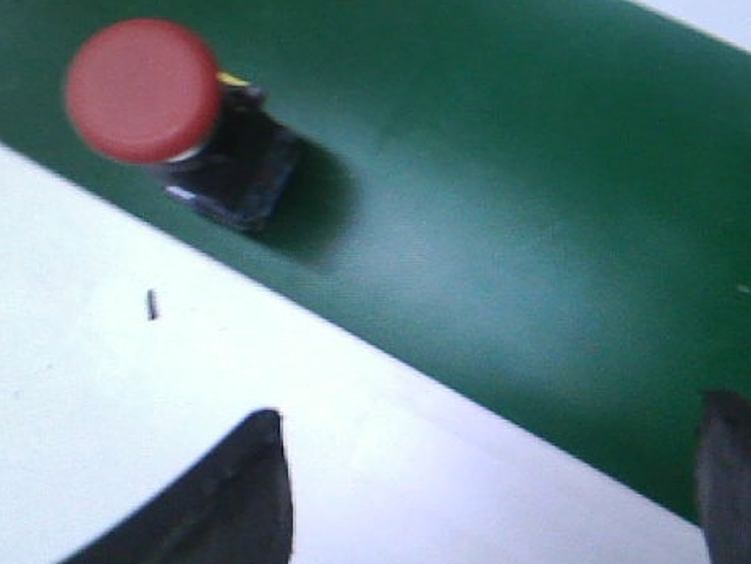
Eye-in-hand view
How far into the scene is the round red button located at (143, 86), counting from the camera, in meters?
0.18 m

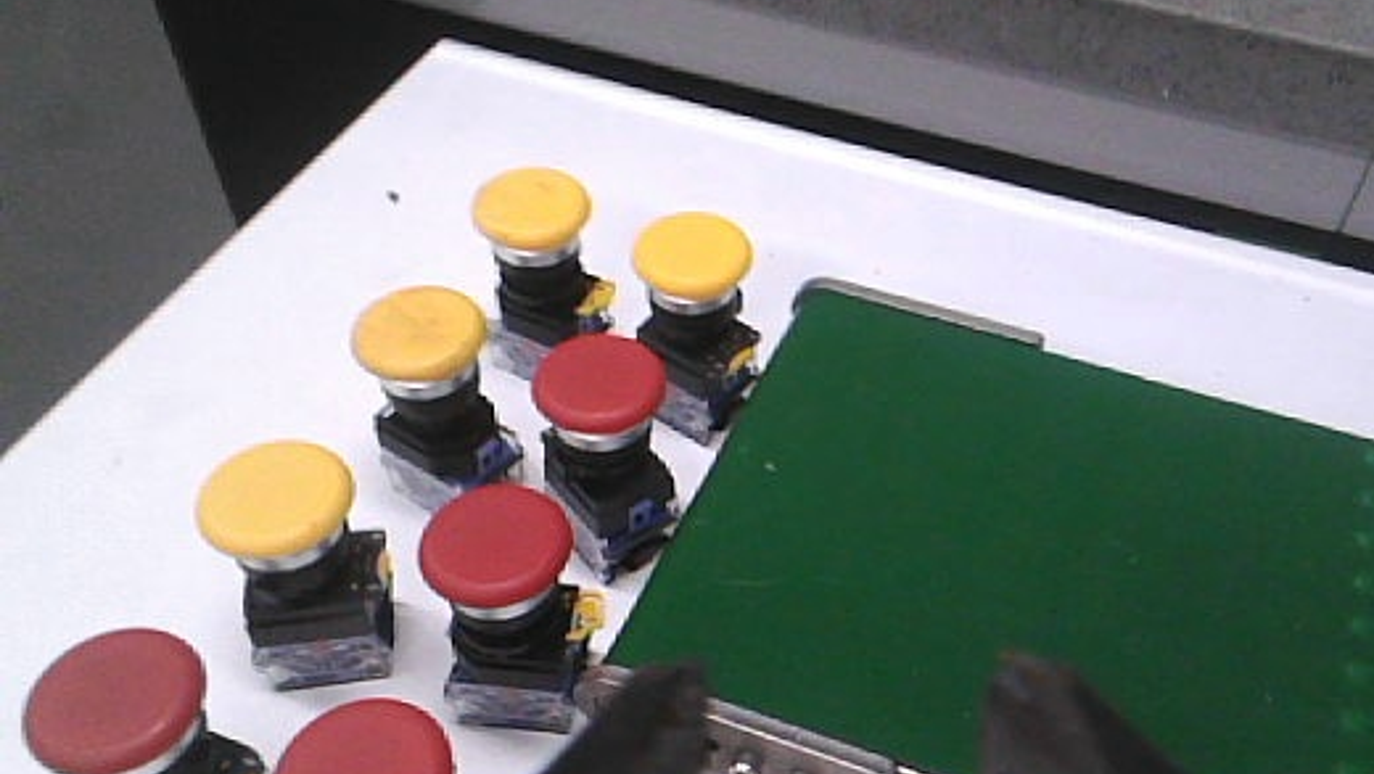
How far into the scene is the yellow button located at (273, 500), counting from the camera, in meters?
0.34 m

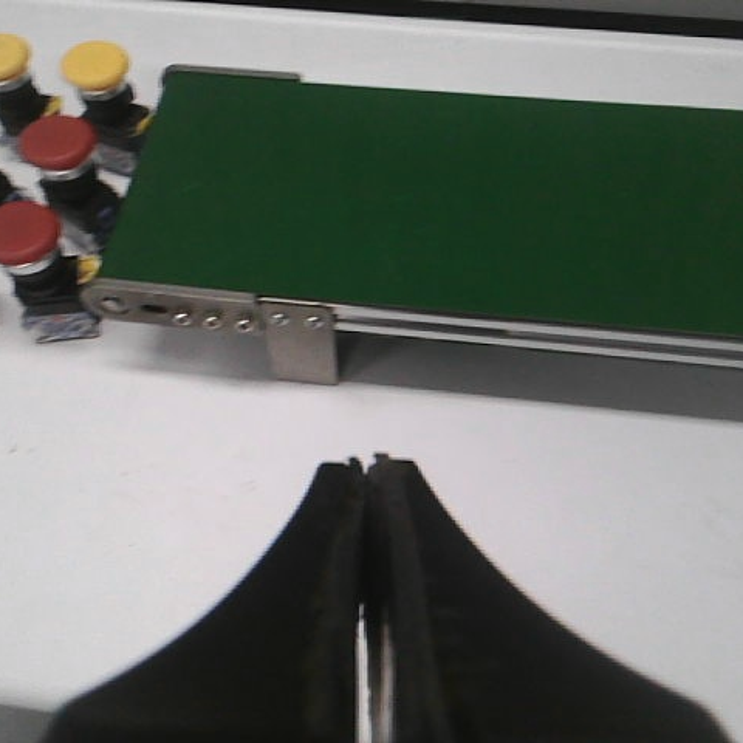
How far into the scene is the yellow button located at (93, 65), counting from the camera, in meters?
0.42 m

